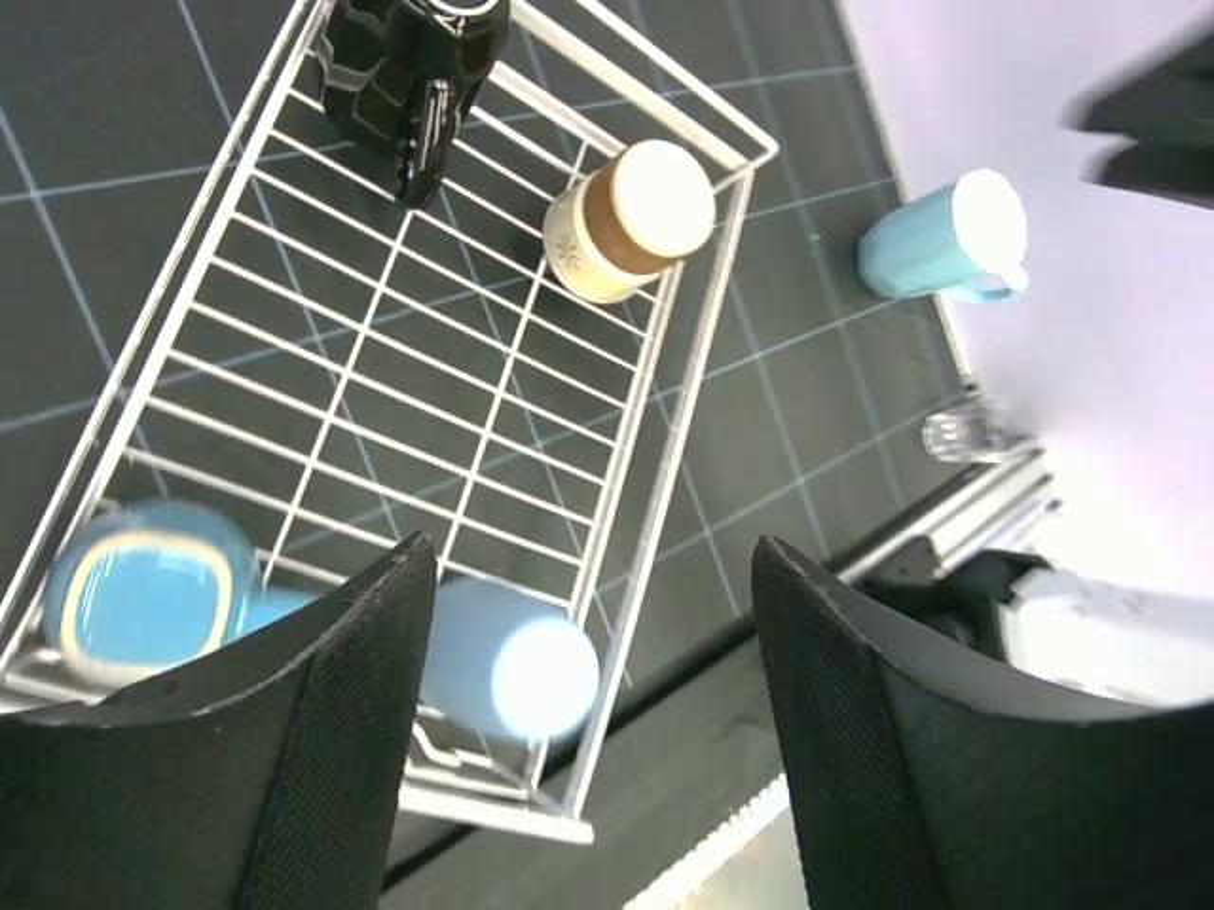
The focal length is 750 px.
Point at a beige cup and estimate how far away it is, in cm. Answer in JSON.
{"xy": [642, 213], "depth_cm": 39.9}
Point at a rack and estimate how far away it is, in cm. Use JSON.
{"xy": [351, 370], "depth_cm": 43.9}
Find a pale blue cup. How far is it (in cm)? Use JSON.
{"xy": [955, 237], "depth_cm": 57.0}
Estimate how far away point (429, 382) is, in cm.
46.6
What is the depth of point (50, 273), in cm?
37.5
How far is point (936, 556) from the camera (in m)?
0.673
